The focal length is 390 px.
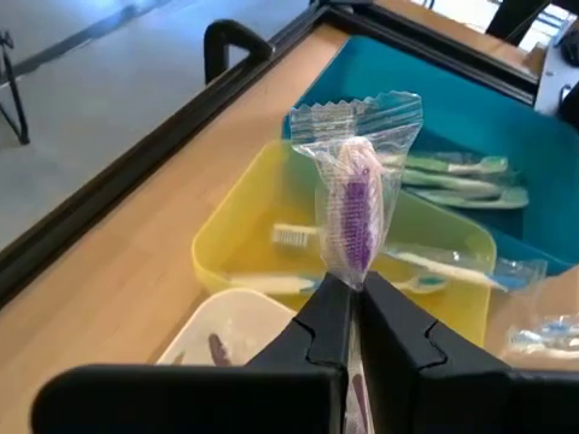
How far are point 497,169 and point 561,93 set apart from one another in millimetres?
206

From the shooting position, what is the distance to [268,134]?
15.58 inches

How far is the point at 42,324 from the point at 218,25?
1.111 feet

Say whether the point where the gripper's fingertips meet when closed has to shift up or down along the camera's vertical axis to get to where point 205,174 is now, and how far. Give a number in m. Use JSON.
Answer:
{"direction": "up", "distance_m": 0.058}

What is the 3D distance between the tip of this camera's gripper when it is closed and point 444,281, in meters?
0.223

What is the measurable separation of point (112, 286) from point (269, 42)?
0.316 meters

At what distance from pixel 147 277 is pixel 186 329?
0.357 feet

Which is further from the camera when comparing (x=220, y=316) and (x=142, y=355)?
(x=142, y=355)

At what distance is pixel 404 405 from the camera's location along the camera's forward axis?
0.204ft

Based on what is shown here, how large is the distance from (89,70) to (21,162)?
1.719 feet

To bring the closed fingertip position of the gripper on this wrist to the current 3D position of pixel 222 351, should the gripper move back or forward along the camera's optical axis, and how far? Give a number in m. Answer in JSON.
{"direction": "forward", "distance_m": 0.109}

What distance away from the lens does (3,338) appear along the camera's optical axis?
0.253 m

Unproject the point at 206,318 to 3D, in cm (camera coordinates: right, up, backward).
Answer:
(-4.3, -5.3, -20.6)

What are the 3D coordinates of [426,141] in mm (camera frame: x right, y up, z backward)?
(153, 84, -428)

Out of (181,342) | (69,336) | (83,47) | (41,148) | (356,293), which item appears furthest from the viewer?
(83,47)

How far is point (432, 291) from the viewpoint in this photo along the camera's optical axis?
30.9 cm

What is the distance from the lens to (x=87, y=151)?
141.0cm

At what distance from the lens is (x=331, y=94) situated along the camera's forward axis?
15.95 inches

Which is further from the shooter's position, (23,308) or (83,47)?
(83,47)

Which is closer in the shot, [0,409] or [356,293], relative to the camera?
[356,293]

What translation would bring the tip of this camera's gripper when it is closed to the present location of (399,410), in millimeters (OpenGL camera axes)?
(2, -13, 44)

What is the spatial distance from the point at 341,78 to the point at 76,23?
6.120ft

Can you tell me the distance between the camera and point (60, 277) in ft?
0.918

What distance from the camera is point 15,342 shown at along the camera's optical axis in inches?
9.91

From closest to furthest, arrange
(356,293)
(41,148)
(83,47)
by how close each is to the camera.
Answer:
(356,293), (41,148), (83,47)

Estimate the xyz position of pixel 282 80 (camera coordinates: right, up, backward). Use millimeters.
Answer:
(-7, 157, -450)

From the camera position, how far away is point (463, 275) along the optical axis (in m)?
0.252
